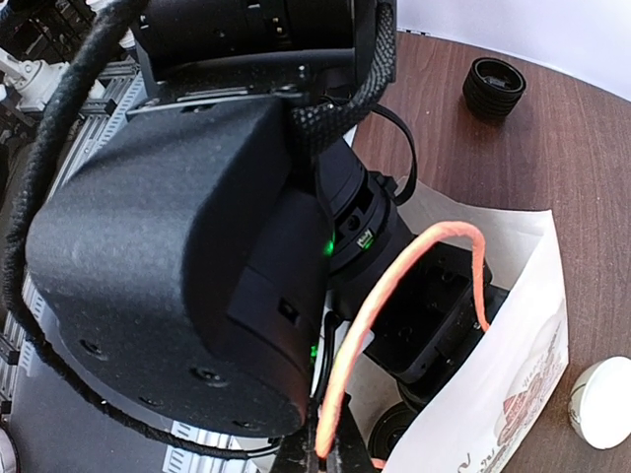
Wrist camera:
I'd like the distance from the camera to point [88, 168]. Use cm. 5.5 cm
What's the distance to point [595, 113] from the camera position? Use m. 0.454 m
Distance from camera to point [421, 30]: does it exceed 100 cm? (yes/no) no
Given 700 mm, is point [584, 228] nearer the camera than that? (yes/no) yes
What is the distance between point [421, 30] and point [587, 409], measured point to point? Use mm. 721 mm
